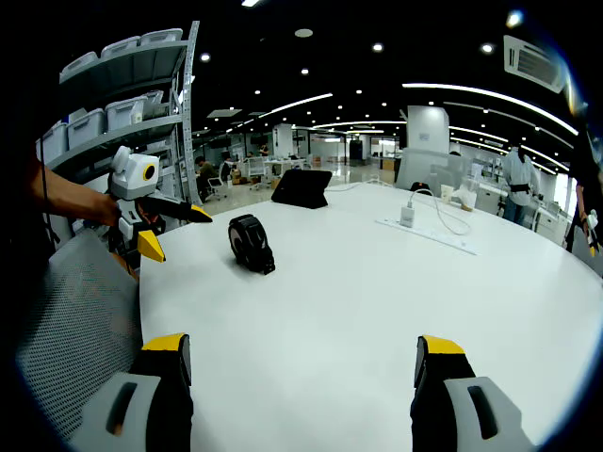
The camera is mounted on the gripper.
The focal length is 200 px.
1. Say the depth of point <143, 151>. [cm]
148.9 centimeters
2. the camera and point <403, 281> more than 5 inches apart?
yes
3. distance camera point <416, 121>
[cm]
391.8 centimeters
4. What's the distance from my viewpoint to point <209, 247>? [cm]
42.8 centimeters
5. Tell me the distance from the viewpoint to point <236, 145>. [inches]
208.2 inches
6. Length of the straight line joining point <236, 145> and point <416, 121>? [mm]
5152 millimeters
